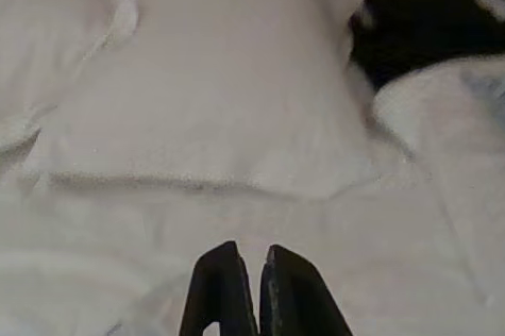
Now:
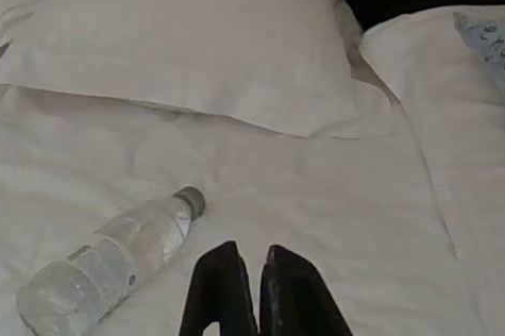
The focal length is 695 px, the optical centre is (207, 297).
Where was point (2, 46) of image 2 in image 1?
[32, 136]
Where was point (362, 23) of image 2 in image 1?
[373, 86]
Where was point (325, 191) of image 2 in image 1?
[350, 251]
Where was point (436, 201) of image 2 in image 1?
[460, 252]
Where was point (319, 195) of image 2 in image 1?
[344, 254]
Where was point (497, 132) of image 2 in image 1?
out of view
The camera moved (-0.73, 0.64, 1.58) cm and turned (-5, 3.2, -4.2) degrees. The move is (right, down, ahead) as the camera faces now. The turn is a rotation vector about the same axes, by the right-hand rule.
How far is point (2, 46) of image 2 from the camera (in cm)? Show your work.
Match in image 1: (32, 136)
Lens distortion: small
Corrected for the turn = (32, 136) rotated by (5, -3.2, 4.2) degrees = (0, 53)
Parallax in y = 53 − 46 = 7 px, too small to triangulate
Estimated depth ≈ 90.3 cm
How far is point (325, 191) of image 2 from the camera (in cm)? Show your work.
Match in image 1: (350, 251)
Lens distortion: small
Corrected for the turn = (350, 251) rotated by (5, -3.2, 4.2) degrees = (316, 200)
Parallax in x = 316 − 325 = -9 px, too small to triangulate
Estimated depth ≈ 73.2 cm
